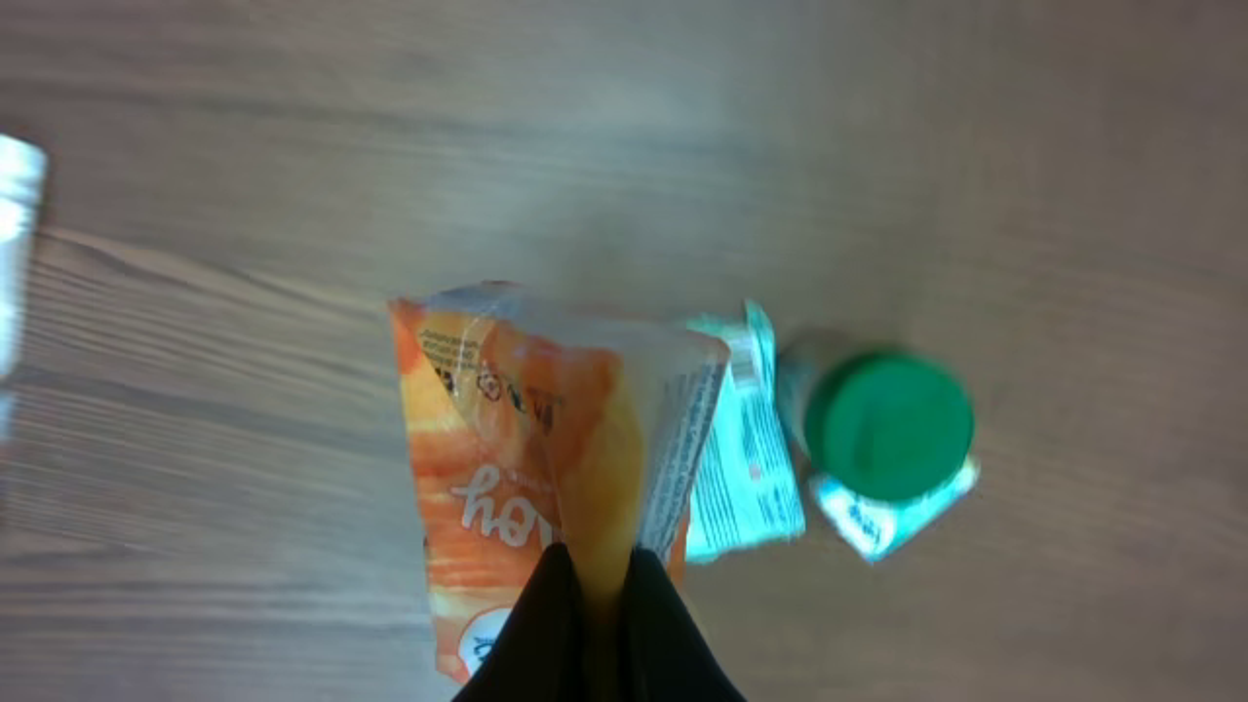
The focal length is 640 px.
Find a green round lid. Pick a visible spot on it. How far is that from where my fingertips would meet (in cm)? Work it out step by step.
Where the fingertips would meet: pixel (617, 580), depth ≈ 9.5 cm
Green round lid: pixel (890, 416), depth ≈ 26.0 cm
Ahead = object depth − fingertip depth = 26.0 − 9.5 = 16.5 cm
Right of the fingertips ≈ 11.2 cm
Down from the fingertips ≈ -0.7 cm
Distance = √(ahead² + right² + down²) = √(16.5² + 11.2² + (-0.7)²) = 20.0 cm
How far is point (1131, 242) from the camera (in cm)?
33.7
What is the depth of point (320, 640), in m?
0.352
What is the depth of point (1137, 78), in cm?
32.1
